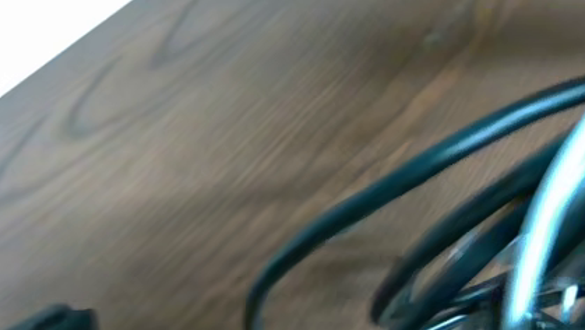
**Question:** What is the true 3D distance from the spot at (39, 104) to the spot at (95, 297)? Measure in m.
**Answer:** 0.213 m.

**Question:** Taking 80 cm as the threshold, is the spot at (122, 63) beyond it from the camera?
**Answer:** No.

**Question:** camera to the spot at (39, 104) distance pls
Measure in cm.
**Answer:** 42.2 cm.

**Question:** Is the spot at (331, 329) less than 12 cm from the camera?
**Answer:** No.

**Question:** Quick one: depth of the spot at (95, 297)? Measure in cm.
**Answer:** 30.6 cm.

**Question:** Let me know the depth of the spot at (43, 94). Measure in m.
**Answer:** 0.430 m.

